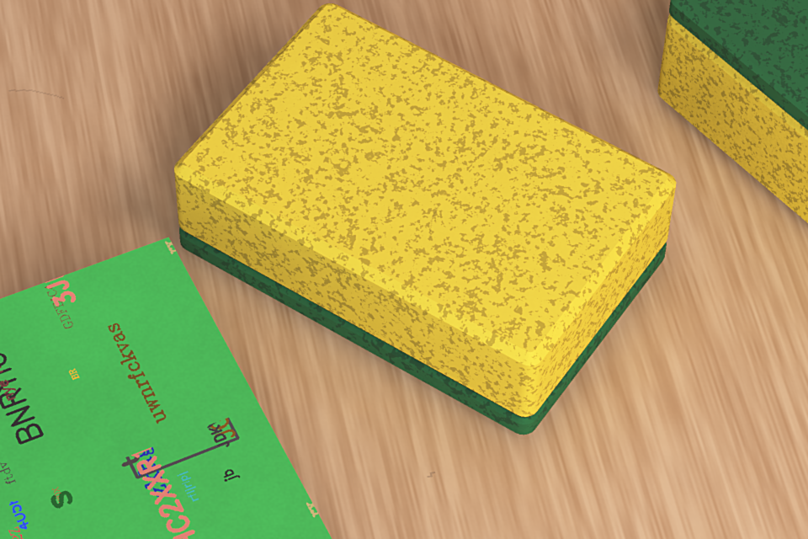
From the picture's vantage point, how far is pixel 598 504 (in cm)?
57.0

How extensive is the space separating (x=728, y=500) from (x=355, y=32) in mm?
135

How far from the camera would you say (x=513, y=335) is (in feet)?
1.838

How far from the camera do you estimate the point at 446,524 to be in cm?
56.7

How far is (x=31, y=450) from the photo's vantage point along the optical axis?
54.9cm

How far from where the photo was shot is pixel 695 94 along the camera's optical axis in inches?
24.48

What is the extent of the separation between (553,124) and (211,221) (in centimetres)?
7.8

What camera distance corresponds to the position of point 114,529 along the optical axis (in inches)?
21.19

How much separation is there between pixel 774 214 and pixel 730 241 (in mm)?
13

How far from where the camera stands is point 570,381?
58.7 centimetres

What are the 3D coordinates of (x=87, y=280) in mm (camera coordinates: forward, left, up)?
(575, 67, -2)

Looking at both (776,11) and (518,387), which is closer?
(518,387)

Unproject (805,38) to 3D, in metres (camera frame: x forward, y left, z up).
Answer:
(0.602, -0.089, 0.051)

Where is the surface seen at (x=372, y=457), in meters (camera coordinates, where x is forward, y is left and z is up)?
(0.576, 0.007, -0.040)

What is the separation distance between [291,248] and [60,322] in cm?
5.2

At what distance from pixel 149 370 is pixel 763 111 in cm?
15.0

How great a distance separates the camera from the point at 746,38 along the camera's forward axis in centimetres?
60.2

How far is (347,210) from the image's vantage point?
57.9 centimetres

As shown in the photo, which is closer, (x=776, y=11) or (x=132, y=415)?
(x=132, y=415)

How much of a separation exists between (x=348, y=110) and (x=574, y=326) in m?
0.072

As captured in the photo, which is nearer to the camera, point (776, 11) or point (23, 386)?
point (23, 386)
